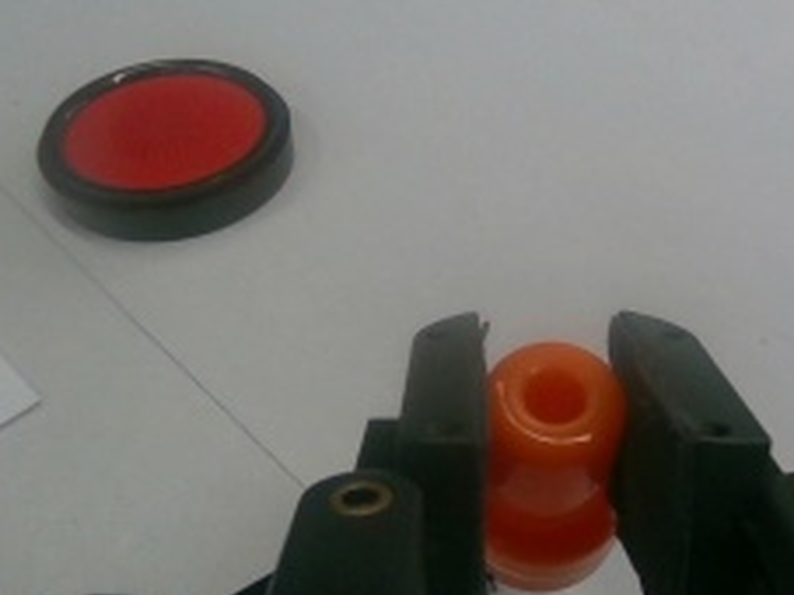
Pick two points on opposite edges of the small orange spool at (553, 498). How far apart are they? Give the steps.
Physical size ≈ 3.2 cm
Endpoints: (551, 590), (559, 345)
Size in pixels = √((559 - 551)² + (590 - 345)²) = 245 px
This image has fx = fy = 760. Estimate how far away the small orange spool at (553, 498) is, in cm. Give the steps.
Distance = focal length × physical size / size in pixels = 760 × 3.2 / 245 = 9.9 cm
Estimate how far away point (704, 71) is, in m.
0.269
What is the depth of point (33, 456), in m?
0.162
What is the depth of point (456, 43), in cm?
27.3
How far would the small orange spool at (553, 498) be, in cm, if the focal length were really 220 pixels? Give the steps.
Distance = focal length × physical size / size in pixels = 220 × 3.2 / 245 = 2.9 cm
